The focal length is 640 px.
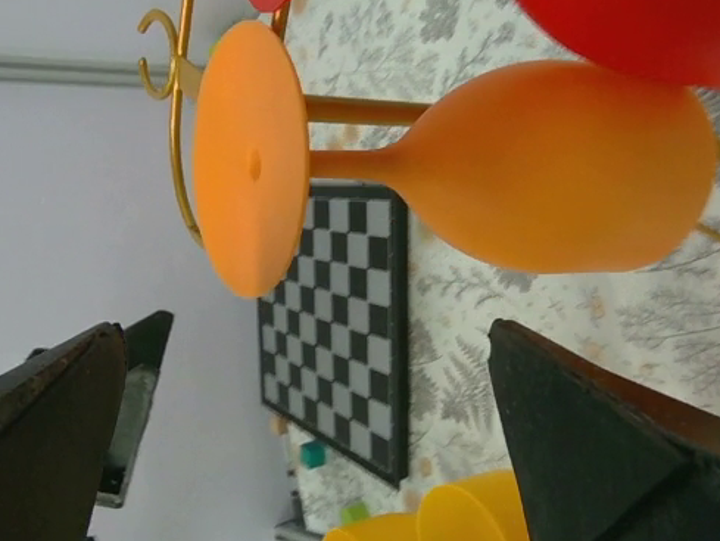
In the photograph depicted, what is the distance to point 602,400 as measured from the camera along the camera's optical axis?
0.10 metres

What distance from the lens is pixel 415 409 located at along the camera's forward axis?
0.67m

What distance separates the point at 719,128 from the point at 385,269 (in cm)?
32.9

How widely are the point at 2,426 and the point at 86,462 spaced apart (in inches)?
1.40

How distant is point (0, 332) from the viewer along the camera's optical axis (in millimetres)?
815

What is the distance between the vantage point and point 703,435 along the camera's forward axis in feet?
0.28

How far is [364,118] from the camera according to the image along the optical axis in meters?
0.25

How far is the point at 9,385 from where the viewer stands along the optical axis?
3.83 inches

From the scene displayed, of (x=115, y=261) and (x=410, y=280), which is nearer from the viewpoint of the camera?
(x=410, y=280)

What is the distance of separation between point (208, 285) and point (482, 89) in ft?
2.73

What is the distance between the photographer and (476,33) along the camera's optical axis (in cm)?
55.4

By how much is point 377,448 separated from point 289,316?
0.22 metres

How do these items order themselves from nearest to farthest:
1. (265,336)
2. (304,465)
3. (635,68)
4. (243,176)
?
1. (243,176)
2. (635,68)
3. (304,465)
4. (265,336)

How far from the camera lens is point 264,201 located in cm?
16.6

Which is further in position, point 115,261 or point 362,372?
point 115,261

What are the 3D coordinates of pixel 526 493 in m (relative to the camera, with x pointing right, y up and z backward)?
(0.032, -0.043, -0.127)

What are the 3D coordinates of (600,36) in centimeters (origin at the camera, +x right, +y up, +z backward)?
(7.0, 6.9, -19.2)

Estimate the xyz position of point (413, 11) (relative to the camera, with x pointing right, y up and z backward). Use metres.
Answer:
(0.050, 0.251, -0.616)

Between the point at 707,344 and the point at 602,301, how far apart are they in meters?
0.08

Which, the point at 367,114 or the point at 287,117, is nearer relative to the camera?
the point at 287,117

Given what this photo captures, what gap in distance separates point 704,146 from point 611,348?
0.28m

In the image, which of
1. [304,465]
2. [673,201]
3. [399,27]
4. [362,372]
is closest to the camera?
[673,201]

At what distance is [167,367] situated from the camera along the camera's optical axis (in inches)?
36.65
